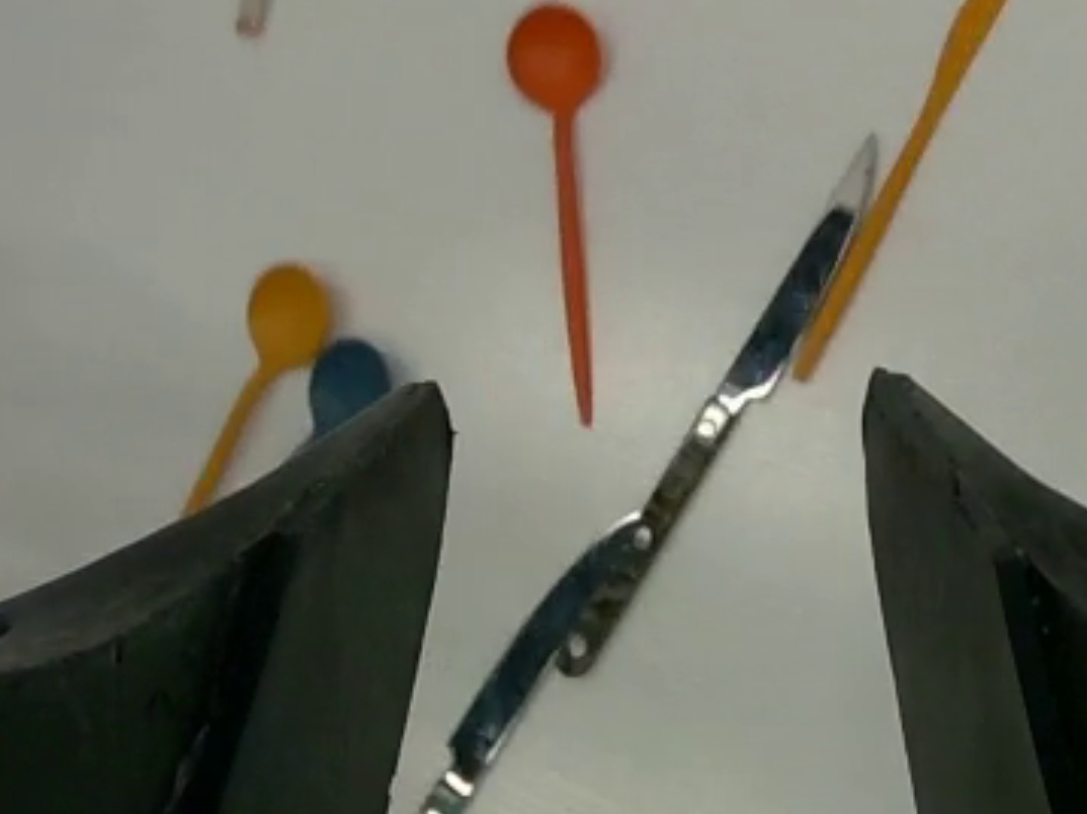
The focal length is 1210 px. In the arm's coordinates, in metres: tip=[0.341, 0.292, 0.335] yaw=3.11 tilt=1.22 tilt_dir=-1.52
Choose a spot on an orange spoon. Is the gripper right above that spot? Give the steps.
Orange spoon: pixel (554, 41)
Where the gripper would land: (881, 575)
Offset right in the image ≈ -0.122 m
Offset up in the image ≈ 0.219 m
Image right, in the arm's axes = (cos(yaw), sin(yaw)) = (cos(3.11), sin(3.11)) = (-1.000, 0.032)
Image up, in the arm's axes = (-sin(yaw), cos(yaw)) = (-0.032, -1.000)
Move = offset right × image right + offset up × image up = -0.122 × (-1.000, 0.032) + 0.219 × (-0.032, -1.000) = (0.115, -0.223) m
Target = tip + move = (0.341, 0.292) + (0.115, -0.223) = (0.456, 0.069) m
Length of the move = √(0.115² + (-0.223)²) = 0.251 m
Lined up (within 0.02 m)? 0.251 ≥ 0.02, so no
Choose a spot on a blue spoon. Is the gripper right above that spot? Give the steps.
Blue spoon: pixel (350, 372)
Where the gripper would land: (881, 575)
Offset right in the image ≈ -0.208 m
Offset up in the image ≈ 0.083 m
Image right, in the arm's axes = (cos(yaw), sin(yaw)) = (cos(3.11), sin(3.11)) = (-1.000, 0.032)
Image up, in the arm's axes = (-sin(yaw), cos(yaw)) = (-0.032, -1.000)
Move = offset right × image right + offset up × image up = -0.208 × (-1.000, 0.032) + 0.083 × (-0.032, -1.000) = (0.205, -0.090) m
Target = tip + move = (0.341, 0.292) + (0.205, -0.090) = (0.546, 0.202) m
Length of the move = √(0.205² + (-0.090)²) = 0.224 m
Lined up (within 0.02 m)? 0.224 ≥ 0.02, so no
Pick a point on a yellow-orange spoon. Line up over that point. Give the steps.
Yellow-orange spoon: pixel (979, 10)
Where the gripper would land: (881, 575)
Offset right in the image ≈ 0.053 m
Offset up in the image ≈ 0.217 m
Image right, in the arm's axes = (cos(yaw), sin(yaw)) = (cos(3.11), sin(3.11)) = (-1.000, 0.032)
Image up, in the arm's axes = (-sin(yaw), cos(yaw)) = (-0.032, -1.000)
Move = offset right × image right + offset up × image up = 0.053 × (-1.000, 0.032) + 0.217 × (-0.032, -1.000) = (-0.060, -0.215) m
Target = tip + move = (0.341, 0.292) + (-0.060, -0.215) = (0.281, 0.077) m
Length of the move = √((-0.060)² + (-0.215)²) = 0.223 m
Lined up to begin with (within 0.02 m)? 0.223 ≥ 0.02, so no
